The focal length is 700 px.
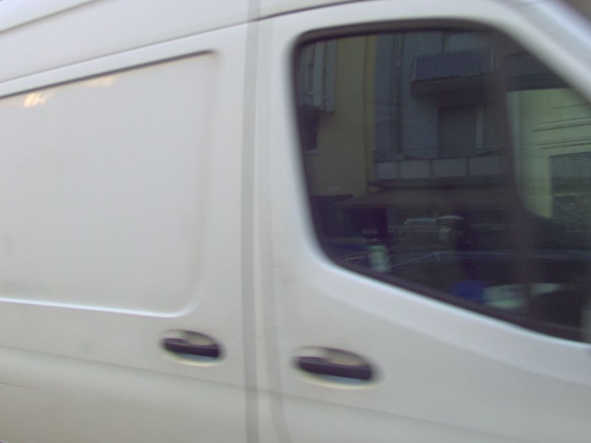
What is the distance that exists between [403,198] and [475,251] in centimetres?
21

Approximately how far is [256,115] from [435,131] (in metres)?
0.60

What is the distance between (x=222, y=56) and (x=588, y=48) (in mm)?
1009

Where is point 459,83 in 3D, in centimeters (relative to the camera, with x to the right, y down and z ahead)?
(40, -33, 174)

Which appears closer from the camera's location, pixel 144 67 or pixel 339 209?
pixel 339 209

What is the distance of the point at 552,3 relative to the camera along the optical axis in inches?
58.7

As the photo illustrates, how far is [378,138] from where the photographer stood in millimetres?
1719

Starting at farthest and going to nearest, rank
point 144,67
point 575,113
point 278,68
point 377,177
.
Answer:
point 144,67 → point 278,68 → point 377,177 → point 575,113

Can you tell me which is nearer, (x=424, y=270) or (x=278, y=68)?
(x=424, y=270)

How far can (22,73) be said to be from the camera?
2.59m

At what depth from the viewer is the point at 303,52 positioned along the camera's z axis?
185 cm

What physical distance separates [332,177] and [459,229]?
39cm

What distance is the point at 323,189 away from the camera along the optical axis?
1820 mm

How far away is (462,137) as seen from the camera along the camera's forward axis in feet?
5.53

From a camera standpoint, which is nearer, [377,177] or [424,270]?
[424,270]

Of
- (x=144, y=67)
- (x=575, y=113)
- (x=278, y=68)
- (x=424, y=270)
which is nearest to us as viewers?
(x=575, y=113)

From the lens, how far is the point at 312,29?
1859 mm

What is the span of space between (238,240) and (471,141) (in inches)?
28.2

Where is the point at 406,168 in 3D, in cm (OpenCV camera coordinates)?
(26, -12, 167)

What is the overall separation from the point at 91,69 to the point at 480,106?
125 cm

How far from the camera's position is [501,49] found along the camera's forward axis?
5.33 ft

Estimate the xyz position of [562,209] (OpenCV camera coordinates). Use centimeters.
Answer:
(56, -2, 152)

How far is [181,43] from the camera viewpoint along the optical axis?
6.68ft
